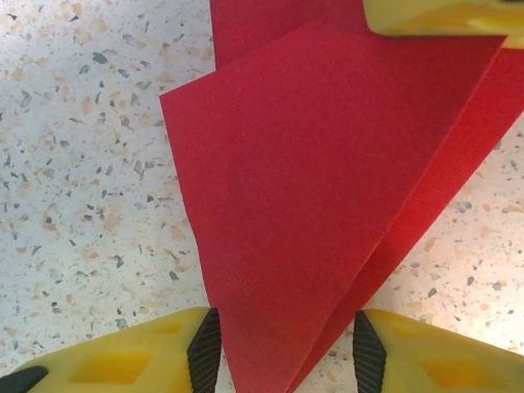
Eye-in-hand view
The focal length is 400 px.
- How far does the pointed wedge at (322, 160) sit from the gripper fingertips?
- 4.0 cm.
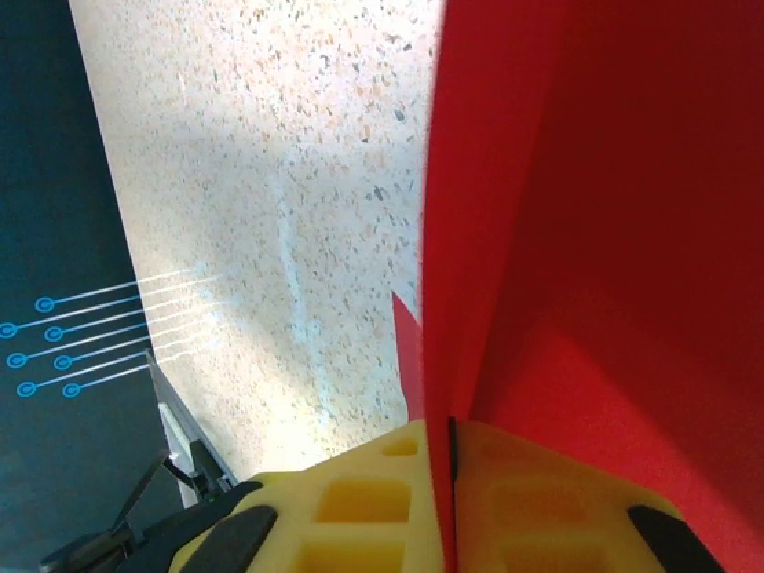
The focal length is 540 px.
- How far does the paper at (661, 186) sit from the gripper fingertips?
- 5.7 cm.
